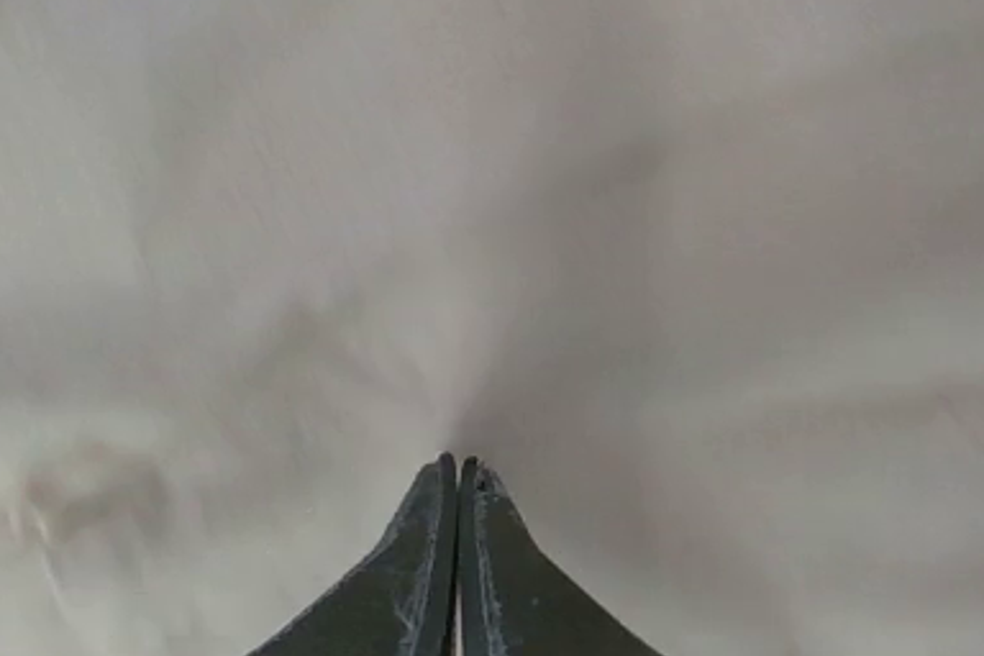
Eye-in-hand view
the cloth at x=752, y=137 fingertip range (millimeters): 69
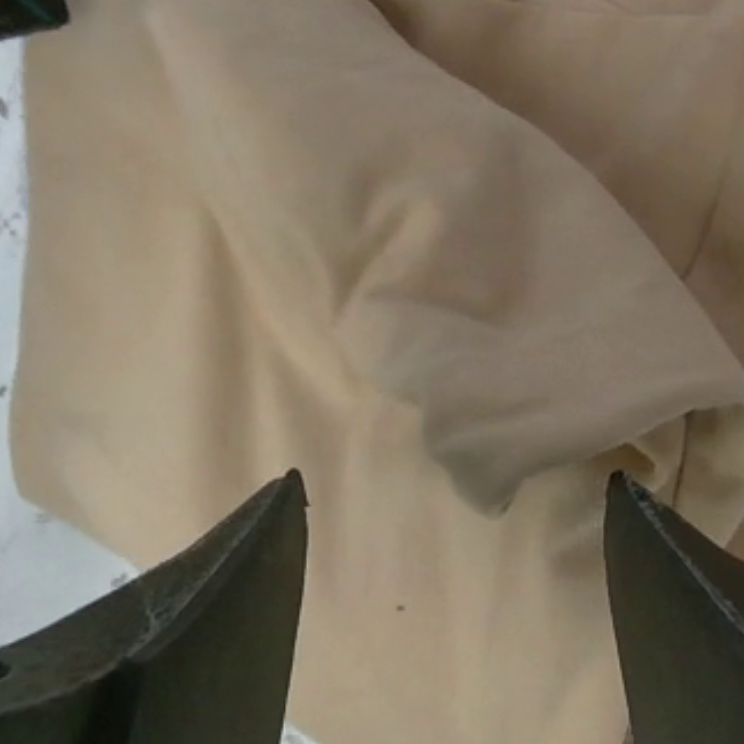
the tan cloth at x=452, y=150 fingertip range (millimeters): 70
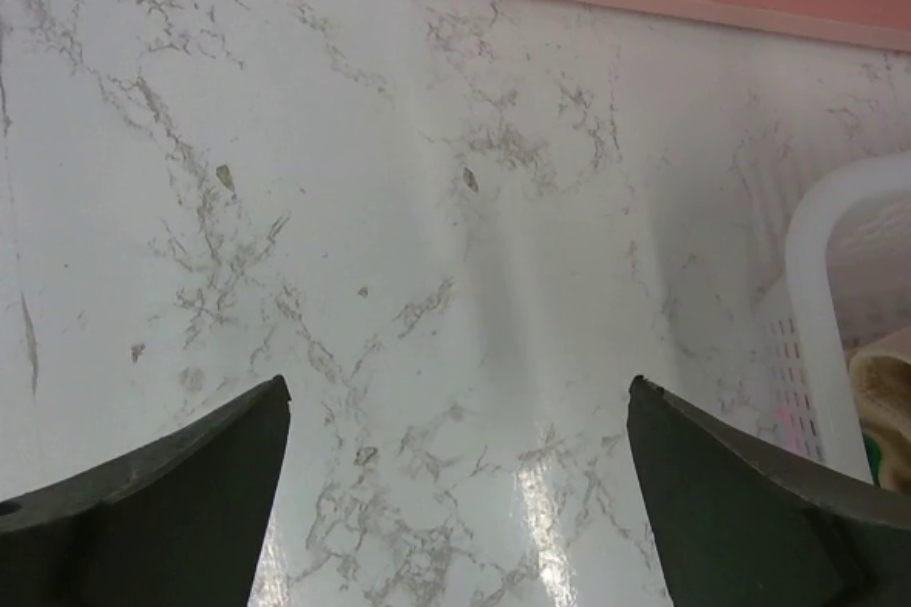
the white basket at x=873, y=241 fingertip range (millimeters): 219
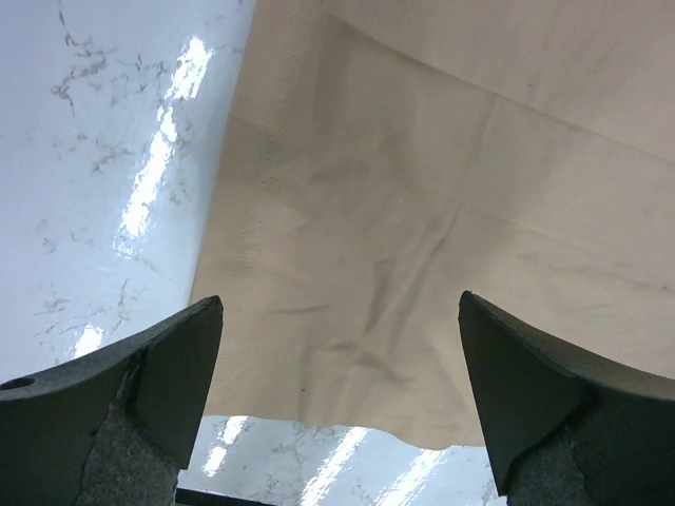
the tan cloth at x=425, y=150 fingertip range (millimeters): 87
